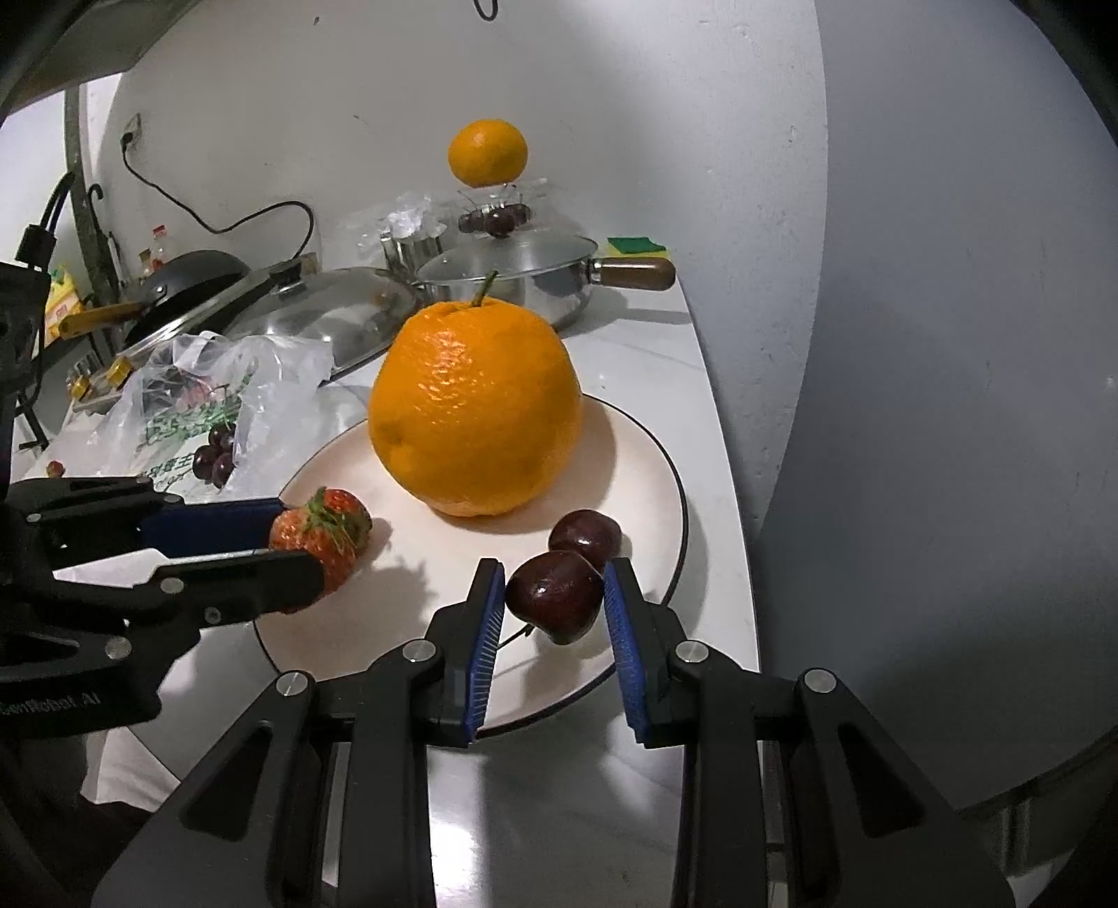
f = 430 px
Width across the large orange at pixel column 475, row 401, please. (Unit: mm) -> Width-wise, the large orange at pixel column 475, row 401 comes in at 83 millimetres.
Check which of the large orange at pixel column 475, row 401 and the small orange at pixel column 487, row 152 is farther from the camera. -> Between the large orange at pixel column 475, row 401 and the small orange at pixel column 487, row 152, the one lying at greater depth is the small orange.
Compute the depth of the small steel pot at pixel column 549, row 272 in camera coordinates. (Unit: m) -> The distance from the camera to the small steel pot at pixel column 549, row 272 is 0.312 metres.
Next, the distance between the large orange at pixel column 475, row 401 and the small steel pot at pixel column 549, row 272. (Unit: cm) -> As the crow flies, the large orange at pixel column 475, row 401 to the small steel pot at pixel column 549, row 272 is 20.9 centimetres.
